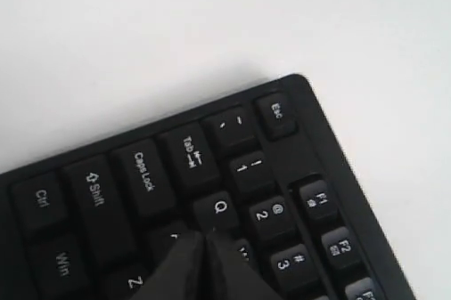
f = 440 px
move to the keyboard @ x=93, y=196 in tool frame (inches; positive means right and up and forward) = -2, +0, +2
